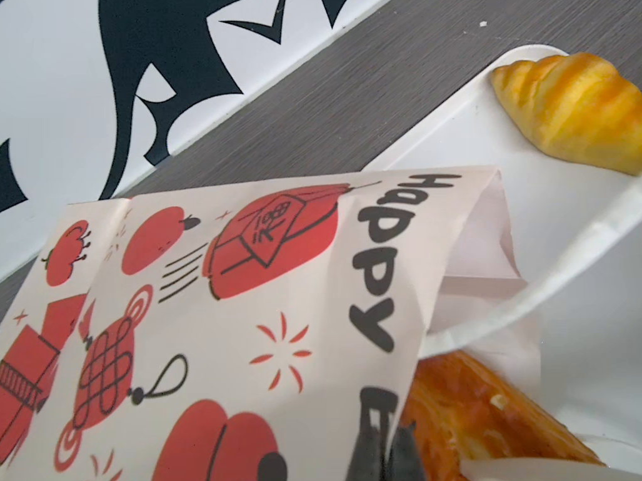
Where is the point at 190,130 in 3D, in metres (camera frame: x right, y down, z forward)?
(-0.135, -0.111, 0.468)

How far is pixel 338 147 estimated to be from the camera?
0.37 m

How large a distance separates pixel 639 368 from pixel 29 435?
30.7cm

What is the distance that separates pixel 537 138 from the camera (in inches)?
11.31

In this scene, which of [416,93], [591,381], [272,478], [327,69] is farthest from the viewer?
[327,69]

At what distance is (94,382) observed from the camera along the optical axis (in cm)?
17.0

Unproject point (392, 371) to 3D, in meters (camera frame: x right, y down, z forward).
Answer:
(0.017, 0.028, 0.098)

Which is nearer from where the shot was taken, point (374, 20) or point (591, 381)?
point (591, 381)

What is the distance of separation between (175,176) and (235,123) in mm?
74

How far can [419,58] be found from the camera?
0.39 metres

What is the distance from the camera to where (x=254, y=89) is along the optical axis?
1.557 ft

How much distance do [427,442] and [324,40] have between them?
16.58 inches

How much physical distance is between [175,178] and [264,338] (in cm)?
33.0

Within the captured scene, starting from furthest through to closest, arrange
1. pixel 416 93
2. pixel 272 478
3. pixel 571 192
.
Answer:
pixel 416 93 > pixel 571 192 > pixel 272 478

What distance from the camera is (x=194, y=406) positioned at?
130 millimetres

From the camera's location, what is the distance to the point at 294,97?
0.42m

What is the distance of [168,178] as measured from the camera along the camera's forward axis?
1.386ft

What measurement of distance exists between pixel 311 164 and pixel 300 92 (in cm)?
8.9

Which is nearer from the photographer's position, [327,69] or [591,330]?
[591,330]

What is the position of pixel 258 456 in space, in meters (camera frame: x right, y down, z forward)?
(-0.015, 0.051, 0.112)

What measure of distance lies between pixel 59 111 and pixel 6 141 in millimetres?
46

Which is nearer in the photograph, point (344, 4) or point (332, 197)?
point (332, 197)

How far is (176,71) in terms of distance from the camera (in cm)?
42.1
